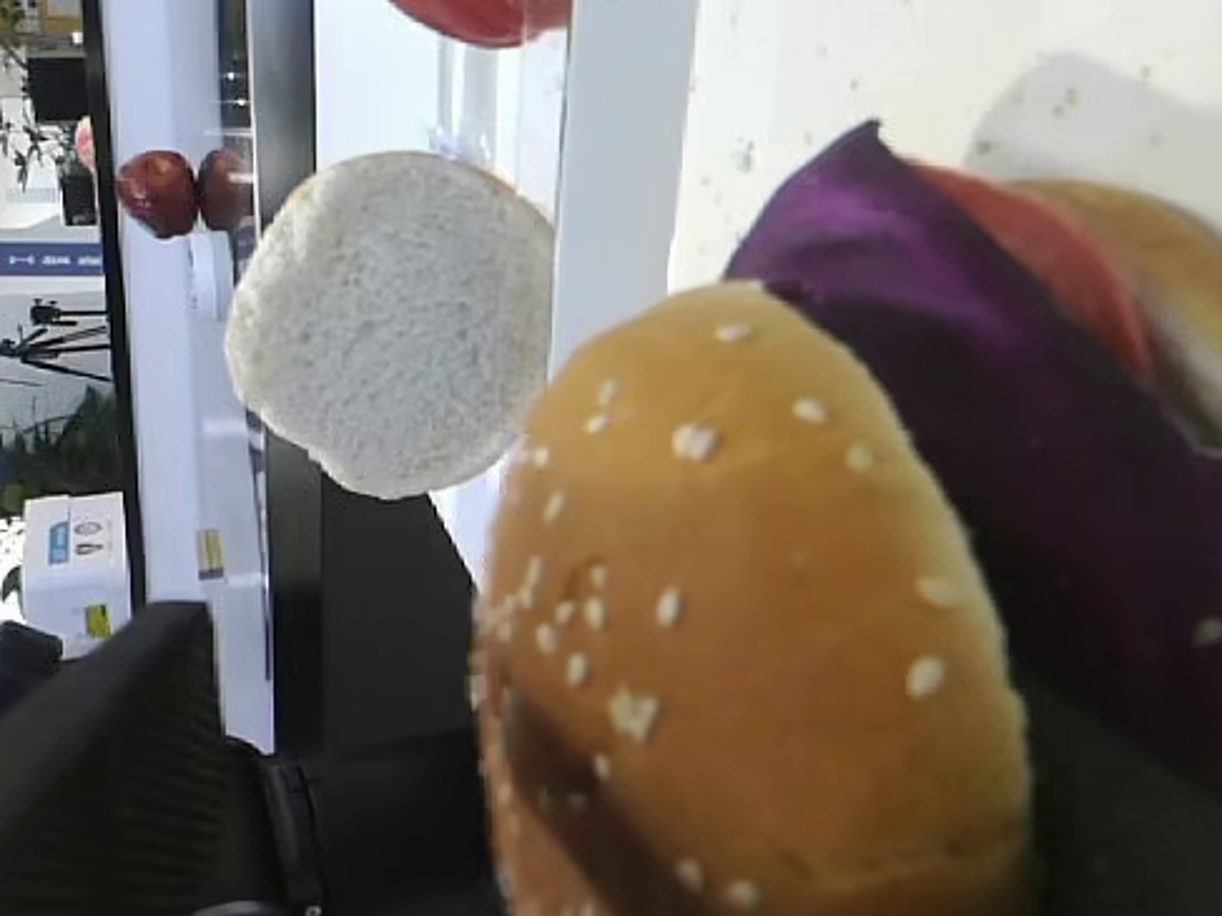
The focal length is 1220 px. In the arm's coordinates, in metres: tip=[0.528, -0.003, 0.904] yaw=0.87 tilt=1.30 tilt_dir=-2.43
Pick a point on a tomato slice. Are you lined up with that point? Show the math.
Tomato slice: pixel (1030, 229)
Spot straight below the gripper: (1214, 609)
Error right in the image ≈ -0.006 m
Error up in the image ≈ 0.043 m
Image right, in the arm's axes = (cos(yaw), sin(yaw)) = (cos(0.87), sin(0.87)) = (0.645, 0.764)
Image up, in the arm's axes = (-sin(yaw), cos(yaw)) = (-0.764, 0.645)
Move = error right * image right + error up * image up = -0.006 * (0.645, 0.764) + 0.043 * (-0.764, 0.645) = (-0.037, 0.023) m
Goal = tip + move = (0.528, -0.003) + (-0.037, 0.023) = (0.491, 0.020) m
Distance to move = sqrt((-0.037)^2 + 0.023^2) = 0.044 m
Lined up (within 0.02 m)? 0.044 >= 0.02, so no
